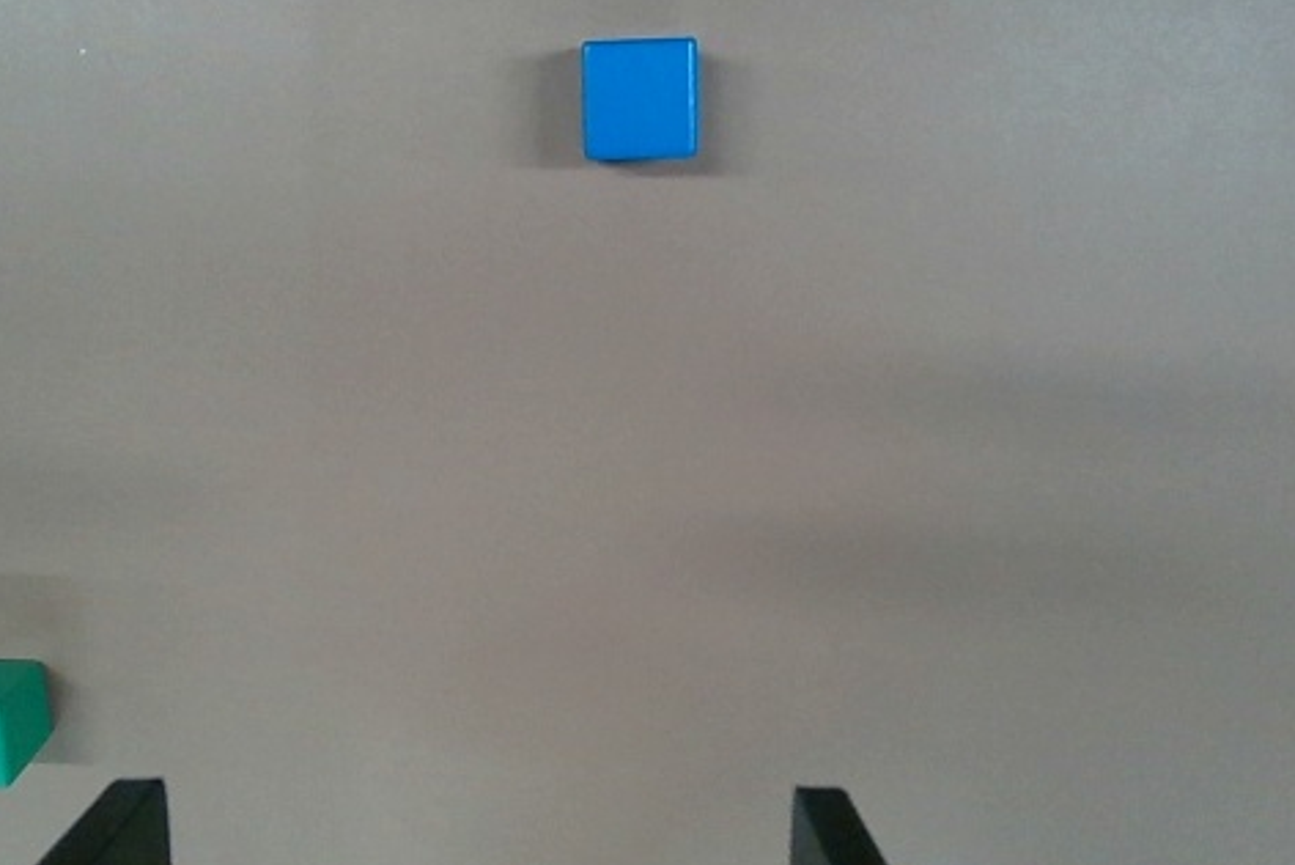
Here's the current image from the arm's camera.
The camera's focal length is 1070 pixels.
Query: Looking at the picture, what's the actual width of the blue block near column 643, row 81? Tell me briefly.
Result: The blue block near column 643, row 81 measures 1.9 in across.
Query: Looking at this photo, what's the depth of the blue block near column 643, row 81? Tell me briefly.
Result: The distance from the camera to the blue block near column 643, row 81 is 17.8 in.
